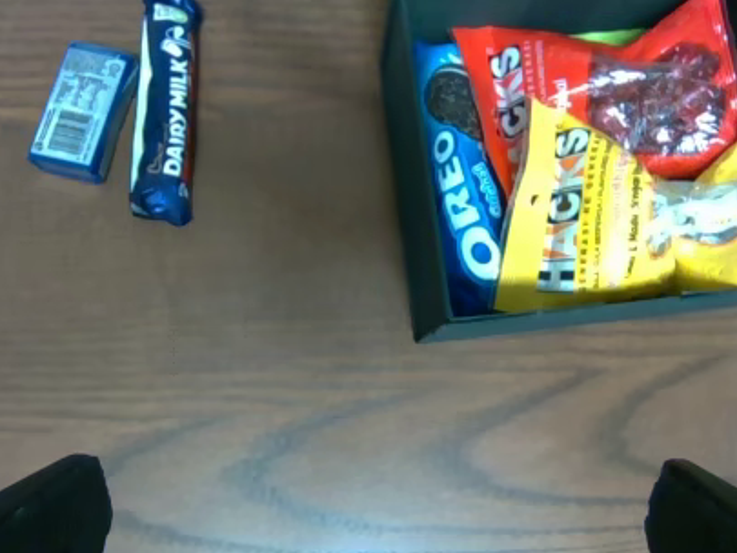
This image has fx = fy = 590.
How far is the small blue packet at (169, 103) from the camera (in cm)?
34.8
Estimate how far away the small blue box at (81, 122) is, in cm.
35.0
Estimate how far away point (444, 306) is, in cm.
27.1
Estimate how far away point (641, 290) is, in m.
0.303
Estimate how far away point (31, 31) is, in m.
0.370
